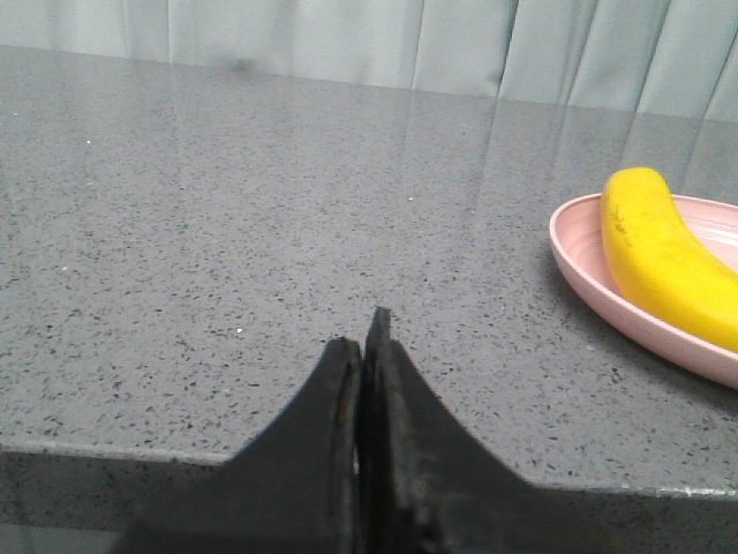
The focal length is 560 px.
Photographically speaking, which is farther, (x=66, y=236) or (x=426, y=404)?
(x=66, y=236)

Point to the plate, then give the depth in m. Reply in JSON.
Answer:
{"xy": [600, 296], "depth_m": 0.253}

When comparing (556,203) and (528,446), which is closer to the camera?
(528,446)

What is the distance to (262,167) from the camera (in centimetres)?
43.3

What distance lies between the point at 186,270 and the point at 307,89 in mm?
460

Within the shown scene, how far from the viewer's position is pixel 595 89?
29.96 inches

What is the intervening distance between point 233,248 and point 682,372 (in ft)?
0.749

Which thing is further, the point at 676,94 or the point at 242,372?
the point at 676,94

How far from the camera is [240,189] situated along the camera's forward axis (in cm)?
38.9

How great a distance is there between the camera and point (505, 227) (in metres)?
0.375

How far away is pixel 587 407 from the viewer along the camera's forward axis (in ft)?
0.736

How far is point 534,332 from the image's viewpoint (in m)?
0.267

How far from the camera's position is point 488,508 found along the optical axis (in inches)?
2.36

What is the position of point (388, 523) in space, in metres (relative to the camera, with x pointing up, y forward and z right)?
(-0.034, 0.070, 0.002)

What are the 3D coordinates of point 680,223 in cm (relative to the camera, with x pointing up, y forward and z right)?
(1.4, 29.0, 15.8)

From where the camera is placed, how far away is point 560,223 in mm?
331

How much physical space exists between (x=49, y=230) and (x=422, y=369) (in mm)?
220

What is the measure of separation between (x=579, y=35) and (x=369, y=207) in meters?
0.495
